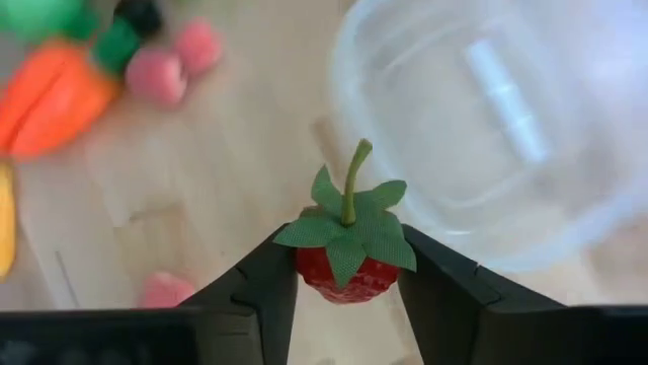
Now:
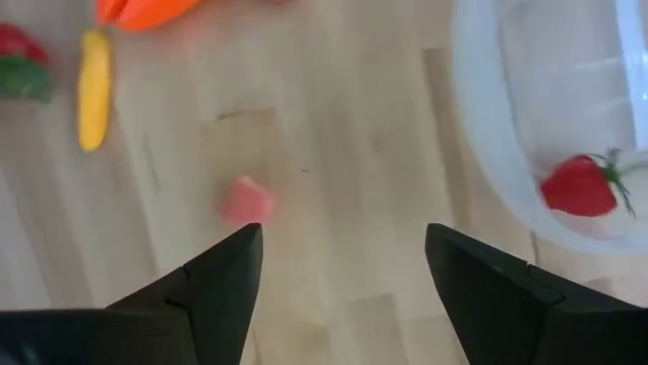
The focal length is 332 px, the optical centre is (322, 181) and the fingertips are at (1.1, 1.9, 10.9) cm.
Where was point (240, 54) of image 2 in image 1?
[144, 156]
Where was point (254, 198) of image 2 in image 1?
[172, 290]
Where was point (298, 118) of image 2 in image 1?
[206, 207]
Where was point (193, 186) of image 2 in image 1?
[112, 291]
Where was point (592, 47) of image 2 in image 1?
[453, 92]
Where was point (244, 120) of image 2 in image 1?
[156, 219]
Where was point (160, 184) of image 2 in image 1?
[78, 295]
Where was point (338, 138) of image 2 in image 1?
[248, 218]
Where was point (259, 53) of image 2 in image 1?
[162, 153]
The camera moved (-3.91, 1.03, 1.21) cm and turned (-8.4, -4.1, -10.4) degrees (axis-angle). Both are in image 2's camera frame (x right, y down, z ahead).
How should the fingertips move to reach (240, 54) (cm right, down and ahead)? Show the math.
Same point in image 1: (144, 156)
Lens distortion: small
With the camera's turn undone = (144, 156) rotated by (8.4, 4.1, 10.4) degrees = (181, 78)
Parallax in x = 181 − 240 = -59 px
Pixels from centre = 181 − 322 = -141 px
Depth = (focal length × move right − pixels from centre × move ahead) / parallax = (332 × (-3.91) − (-141) × 1.21) / (-59) = (-1298.12 − (-170.61)) / (-59) = -1127.51 / (-59) = 19.1 cm
Right of the camera = (x − centre x) × depth / focal length = (240 − 322) × 19.1 / 332 = -4.7 cm
Down from the camera = (y − centre y) × depth / focal length = (54 − 181) × 19.1 / 332 = -7.3 cm
Offset = (right, down, depth) − fingertips = (-4.7, -7.3, 19.1) − (1.1, 1.9, 10.9) = (-5.8, -9.2, 8.2) cm
Would closing now pinch that exact spot? no
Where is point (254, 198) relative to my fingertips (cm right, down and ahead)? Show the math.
Same point in image 1: (172, 290)
Lens distortion: small
With the camera's turn undone = (172, 290) rotated by (8.4, 4.1, 10.4) degrees = (192, 211)
Parallax in x = 192 − 254 = -62 px
Pixels from centre = 192 − 322 = -130 px
Depth = (focal length × move right − pixels from centre × move ahead) / parallax = (332 × (-3.91) − (-130) × 1.21) / (-62) = (-1298.12 − (-157.3)) / (-62) = -1140.82 / (-62) = 18.4 cm
Right of the camera = (x − centre x) × depth / focal length = (254 − 322) × 18.4 / 332 = -3.8 cm
Down from the camera = (y − centre y) × depth / focal length = (198 − 181) × 18.4 / 332 = 0.9 cm
Offset = (right, down, depth) − fingertips = (-3.8, 0.9, 18.4) − (1.1, 1.9, 10.9) = (-4.9, -1.0, 7.5) cm
Would closing now pinch that exact spot? no
